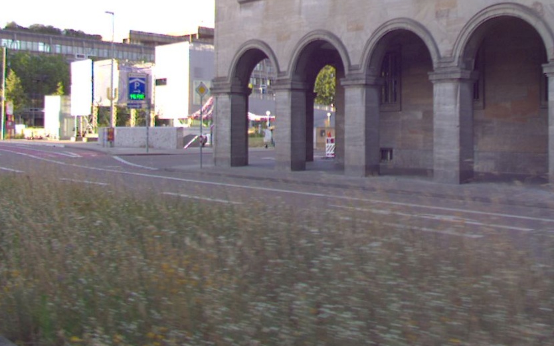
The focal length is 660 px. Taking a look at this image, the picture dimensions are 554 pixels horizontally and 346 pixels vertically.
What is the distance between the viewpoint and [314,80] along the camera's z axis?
96.4 feet

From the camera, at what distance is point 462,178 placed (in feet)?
58.8

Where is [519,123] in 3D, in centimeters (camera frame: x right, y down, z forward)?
(765, -145, 2004)

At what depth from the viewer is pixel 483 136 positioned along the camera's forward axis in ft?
69.3

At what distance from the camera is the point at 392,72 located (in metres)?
24.3

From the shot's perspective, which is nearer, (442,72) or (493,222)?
(493,222)

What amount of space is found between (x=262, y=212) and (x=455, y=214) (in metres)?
3.92

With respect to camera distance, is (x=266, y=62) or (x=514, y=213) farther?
(x=266, y=62)

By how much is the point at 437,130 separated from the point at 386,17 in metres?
4.86

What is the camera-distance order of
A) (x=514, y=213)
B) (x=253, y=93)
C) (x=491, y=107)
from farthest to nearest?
(x=253, y=93) > (x=491, y=107) > (x=514, y=213)

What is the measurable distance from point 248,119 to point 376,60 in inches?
319

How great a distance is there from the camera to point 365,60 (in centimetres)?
2042

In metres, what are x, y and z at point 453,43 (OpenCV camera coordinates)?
(4.92, -3.47, 17.79)

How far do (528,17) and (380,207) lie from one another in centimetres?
622

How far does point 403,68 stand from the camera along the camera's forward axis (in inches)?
932

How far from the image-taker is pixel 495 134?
20768 mm

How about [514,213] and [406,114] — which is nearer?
[514,213]

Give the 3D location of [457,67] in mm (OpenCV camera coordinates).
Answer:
(5003, -2803, 17704)

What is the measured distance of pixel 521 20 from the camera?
1649 cm

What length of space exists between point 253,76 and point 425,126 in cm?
799

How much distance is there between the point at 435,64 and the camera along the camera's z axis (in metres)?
18.3

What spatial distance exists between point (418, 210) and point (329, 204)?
7.28 feet

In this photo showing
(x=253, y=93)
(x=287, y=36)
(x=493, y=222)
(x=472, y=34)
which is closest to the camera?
(x=493, y=222)
